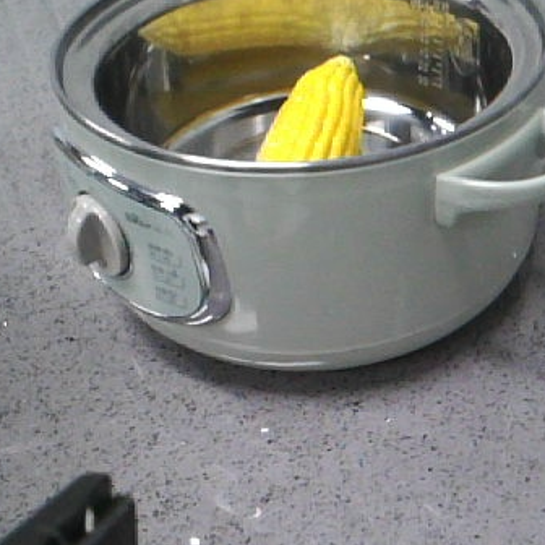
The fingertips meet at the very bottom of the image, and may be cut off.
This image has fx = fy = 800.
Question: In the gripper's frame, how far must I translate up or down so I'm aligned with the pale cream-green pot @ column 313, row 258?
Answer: Down by 2.7 centimeters

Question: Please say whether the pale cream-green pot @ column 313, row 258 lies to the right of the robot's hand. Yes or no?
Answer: No

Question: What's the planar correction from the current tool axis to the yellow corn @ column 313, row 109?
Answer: Left by 2.0 centimeters / up by 2.0 centimeters

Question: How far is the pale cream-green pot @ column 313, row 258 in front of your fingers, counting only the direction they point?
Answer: 21.9 centimeters

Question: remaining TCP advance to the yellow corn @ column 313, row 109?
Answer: 33.2 centimeters

